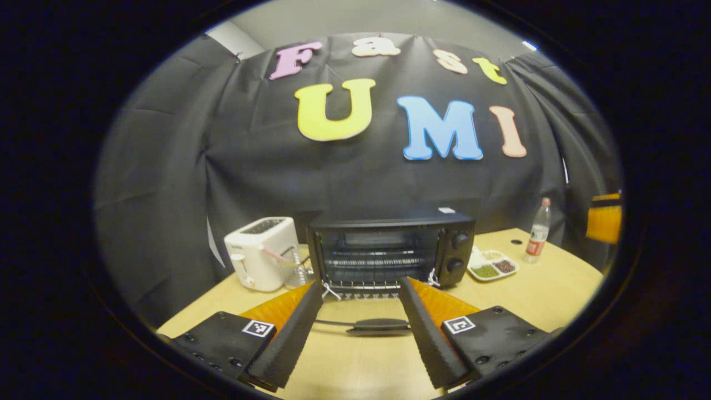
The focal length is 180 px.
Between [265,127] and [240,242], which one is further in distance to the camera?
[265,127]

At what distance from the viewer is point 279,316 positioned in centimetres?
8.0

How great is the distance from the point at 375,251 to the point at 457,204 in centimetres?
42.4

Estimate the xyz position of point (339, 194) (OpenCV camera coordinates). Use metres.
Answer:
(-0.063, -0.041, 0.688)

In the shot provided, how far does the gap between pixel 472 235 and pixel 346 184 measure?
0.491 m

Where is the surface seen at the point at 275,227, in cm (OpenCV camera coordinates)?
(-22.6, 7.7, 46.1)

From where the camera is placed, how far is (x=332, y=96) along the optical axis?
64.4cm

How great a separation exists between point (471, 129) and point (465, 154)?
0.150 m

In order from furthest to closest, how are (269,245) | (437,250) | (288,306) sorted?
(269,245) → (437,250) → (288,306)

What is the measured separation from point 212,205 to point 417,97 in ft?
3.776

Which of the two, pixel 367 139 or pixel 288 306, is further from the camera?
pixel 367 139

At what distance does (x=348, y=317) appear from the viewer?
0.318m

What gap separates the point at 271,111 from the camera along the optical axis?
2.119 ft

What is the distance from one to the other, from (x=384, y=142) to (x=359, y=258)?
1.602 ft

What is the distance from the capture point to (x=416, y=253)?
0.479 m

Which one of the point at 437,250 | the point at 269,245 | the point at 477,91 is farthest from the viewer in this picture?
the point at 477,91

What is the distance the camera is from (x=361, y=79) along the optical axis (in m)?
0.620

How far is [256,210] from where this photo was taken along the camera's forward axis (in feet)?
2.343

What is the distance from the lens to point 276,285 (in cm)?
40.7

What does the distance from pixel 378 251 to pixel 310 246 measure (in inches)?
8.84

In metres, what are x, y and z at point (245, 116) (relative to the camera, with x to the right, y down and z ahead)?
(-0.538, -0.484, 0.648)

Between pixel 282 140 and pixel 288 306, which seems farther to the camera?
pixel 282 140

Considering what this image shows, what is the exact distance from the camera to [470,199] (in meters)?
0.651
